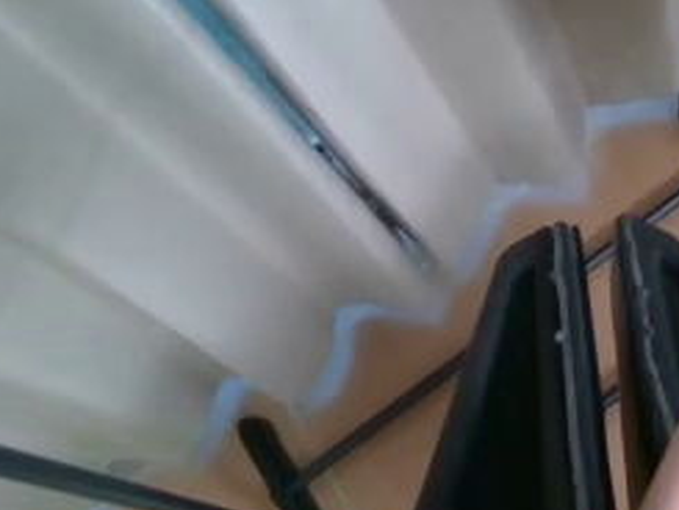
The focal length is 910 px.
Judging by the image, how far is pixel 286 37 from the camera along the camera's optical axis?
81.9cm

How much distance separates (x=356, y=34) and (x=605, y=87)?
472mm

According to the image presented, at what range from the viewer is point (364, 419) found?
4.168ft

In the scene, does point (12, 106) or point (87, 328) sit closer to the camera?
point (12, 106)

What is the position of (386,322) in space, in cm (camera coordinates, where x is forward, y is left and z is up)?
(132.4, -7.4, -9.8)

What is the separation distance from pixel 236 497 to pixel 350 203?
0.509 m

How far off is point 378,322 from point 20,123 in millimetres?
639

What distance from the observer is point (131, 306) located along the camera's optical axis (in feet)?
3.177

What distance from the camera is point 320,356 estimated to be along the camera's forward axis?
1.291m

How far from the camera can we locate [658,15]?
41.61 inches

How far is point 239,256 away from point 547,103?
407mm

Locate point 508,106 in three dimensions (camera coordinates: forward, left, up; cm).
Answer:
(107.8, -20.6, 18.0)

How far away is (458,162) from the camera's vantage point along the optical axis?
114.9 centimetres

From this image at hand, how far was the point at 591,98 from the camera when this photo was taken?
49.47 inches

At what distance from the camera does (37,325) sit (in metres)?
1.005

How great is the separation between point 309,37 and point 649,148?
62.3 cm

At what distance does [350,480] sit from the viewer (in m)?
1.243

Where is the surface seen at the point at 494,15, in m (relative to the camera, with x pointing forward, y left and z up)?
(0.920, -0.161, 0.246)

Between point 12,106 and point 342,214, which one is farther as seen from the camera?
point 342,214

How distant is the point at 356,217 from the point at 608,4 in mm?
399
